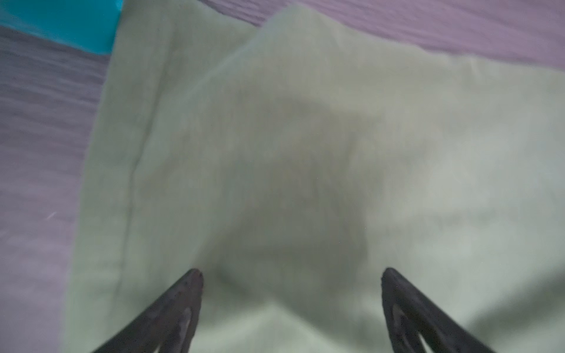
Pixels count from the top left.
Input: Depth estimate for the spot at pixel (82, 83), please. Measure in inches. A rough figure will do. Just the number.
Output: 4
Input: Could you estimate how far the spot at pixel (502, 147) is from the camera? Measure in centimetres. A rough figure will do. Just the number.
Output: 12
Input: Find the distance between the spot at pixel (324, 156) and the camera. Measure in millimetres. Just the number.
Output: 112
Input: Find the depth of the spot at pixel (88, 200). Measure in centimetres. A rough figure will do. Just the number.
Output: 10
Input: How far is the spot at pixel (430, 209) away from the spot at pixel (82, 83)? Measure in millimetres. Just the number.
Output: 200
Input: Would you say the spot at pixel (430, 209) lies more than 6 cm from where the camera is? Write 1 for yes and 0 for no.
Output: 1
